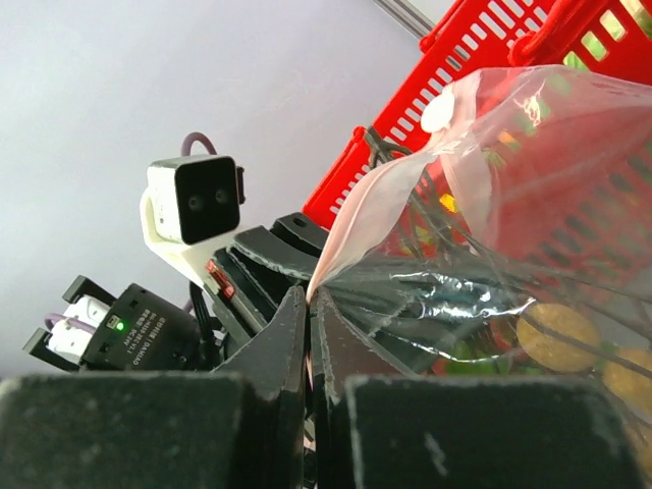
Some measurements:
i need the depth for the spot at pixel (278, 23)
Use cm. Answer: 84.8 centimeters from the camera.
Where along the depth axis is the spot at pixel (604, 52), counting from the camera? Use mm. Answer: Roughly 309 millimeters.
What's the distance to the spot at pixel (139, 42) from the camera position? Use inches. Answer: 30.7 inches from the camera.
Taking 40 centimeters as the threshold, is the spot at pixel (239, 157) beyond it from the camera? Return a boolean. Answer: True
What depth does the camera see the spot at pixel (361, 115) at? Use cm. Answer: The camera is 89.7 centimeters from the spot at pixel (361, 115).
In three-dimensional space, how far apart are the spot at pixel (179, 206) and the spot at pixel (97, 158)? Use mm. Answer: Close to 657 millimeters.
